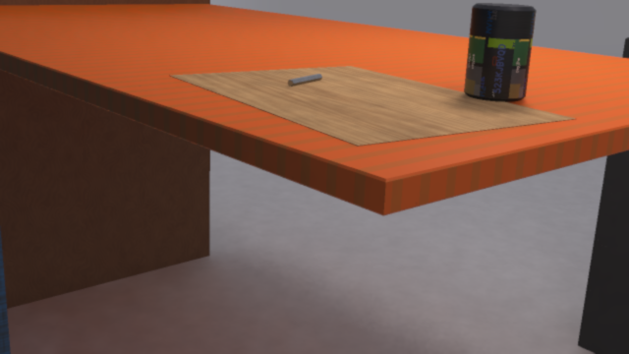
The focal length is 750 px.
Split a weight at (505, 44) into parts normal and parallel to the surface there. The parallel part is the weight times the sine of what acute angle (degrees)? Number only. 90
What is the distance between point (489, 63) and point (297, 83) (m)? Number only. 0.235
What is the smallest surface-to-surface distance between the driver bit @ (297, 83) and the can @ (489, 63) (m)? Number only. 0.186
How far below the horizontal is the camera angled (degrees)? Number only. 16
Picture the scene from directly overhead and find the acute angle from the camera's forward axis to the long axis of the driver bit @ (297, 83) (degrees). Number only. 31
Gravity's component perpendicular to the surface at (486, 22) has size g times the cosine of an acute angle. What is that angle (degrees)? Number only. 90
